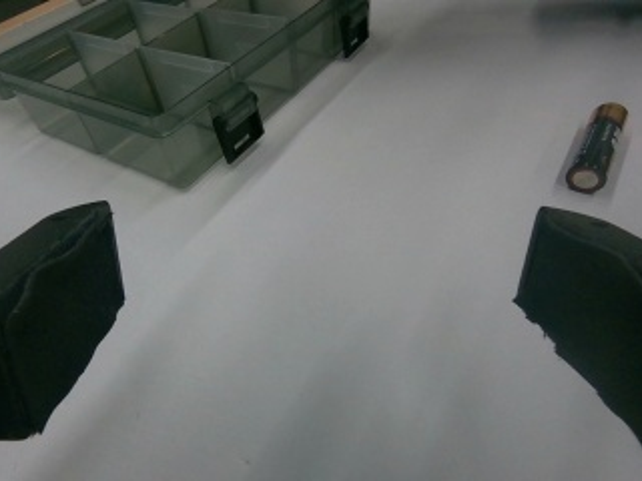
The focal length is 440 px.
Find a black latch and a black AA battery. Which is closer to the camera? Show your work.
Black latch: pixel (233, 109), depth ≈ 20.0 cm
Black AA battery: pixel (588, 171), depth ≈ 17.2 cm
Depths: 17.2 < 20.0
Closer to the camera: black AA battery
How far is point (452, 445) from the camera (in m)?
0.122
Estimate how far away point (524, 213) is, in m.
0.176
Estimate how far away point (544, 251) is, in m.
0.083
